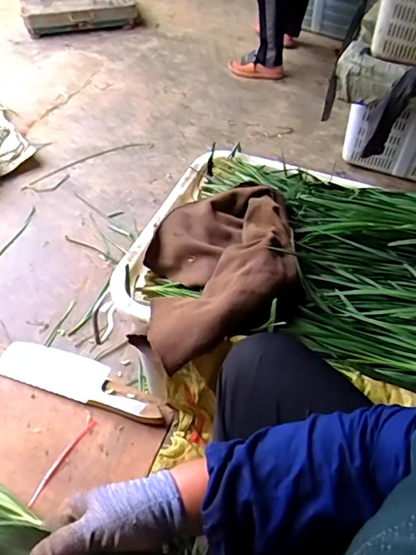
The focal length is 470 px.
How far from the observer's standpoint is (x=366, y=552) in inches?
12.19

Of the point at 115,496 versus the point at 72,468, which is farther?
the point at 72,468

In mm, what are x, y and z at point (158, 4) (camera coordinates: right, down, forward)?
(-262, -1447, 2523)

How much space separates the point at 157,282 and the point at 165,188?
726mm

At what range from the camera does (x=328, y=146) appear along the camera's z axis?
5.627 feet

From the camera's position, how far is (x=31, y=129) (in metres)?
1.682

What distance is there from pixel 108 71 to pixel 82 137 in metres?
0.520

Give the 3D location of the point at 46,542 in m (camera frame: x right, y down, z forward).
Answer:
(-0.132, 0.217, 0.389)

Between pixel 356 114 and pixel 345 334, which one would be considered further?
pixel 356 114

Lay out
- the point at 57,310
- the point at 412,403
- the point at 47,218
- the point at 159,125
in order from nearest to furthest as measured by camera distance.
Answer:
1. the point at 412,403
2. the point at 57,310
3. the point at 47,218
4. the point at 159,125

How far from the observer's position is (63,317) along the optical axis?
1.164m

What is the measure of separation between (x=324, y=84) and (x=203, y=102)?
600mm

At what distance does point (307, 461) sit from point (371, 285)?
16.82 inches

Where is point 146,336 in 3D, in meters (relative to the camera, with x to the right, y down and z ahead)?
(-0.087, 0.083, 0.665)

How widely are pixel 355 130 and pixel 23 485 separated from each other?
1363 millimetres

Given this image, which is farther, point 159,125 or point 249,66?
point 249,66

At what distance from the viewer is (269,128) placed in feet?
5.778

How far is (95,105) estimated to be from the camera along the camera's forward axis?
1.812 meters

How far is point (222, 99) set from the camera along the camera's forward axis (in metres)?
1.900

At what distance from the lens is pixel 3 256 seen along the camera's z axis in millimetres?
1300

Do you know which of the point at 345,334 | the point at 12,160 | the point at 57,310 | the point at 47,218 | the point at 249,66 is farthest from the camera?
the point at 249,66

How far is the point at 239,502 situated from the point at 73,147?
1437 millimetres

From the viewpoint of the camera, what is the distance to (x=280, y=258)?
29.80 inches
